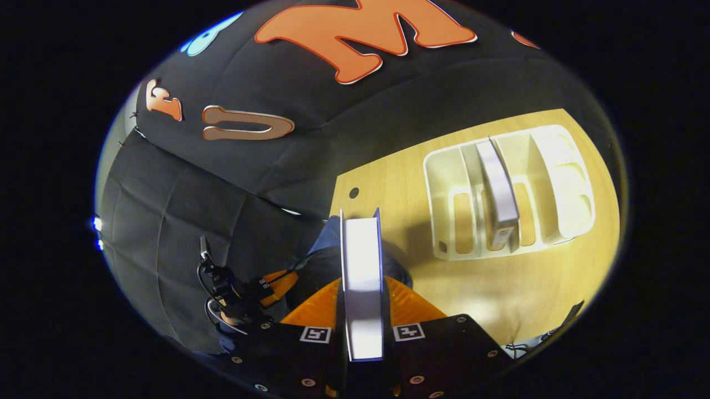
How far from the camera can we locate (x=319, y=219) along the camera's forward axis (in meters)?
1.039

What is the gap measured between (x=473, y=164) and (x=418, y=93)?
0.790 feet

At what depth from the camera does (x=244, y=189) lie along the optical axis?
2.490ft

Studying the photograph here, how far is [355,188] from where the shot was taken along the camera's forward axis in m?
0.747

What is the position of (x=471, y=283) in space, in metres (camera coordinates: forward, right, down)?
(0.323, 0.278, 0.228)

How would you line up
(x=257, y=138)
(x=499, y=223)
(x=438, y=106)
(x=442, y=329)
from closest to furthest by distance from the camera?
(x=442, y=329)
(x=499, y=223)
(x=438, y=106)
(x=257, y=138)

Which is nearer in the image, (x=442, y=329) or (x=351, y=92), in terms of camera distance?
(x=442, y=329)

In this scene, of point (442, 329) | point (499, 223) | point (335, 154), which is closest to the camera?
point (442, 329)

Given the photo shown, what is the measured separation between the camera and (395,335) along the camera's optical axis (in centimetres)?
5.7

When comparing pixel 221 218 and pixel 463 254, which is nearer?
pixel 463 254

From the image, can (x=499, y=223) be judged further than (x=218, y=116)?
No

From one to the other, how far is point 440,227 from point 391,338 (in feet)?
1.169

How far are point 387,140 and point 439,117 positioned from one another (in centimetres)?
20.1

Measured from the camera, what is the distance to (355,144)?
1.976ft

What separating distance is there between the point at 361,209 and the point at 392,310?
0.590 metres

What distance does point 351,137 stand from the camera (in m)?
0.562

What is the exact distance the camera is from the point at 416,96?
0.372 m

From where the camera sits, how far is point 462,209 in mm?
412

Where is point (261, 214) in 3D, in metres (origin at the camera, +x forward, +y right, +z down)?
(0.839, -0.481, 0.087)

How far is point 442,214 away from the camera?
0.392 metres

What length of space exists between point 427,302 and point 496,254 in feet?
1.218

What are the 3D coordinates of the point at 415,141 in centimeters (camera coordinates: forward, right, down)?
(59.0, 21.4, -23.7)

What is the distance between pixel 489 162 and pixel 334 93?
37.4cm
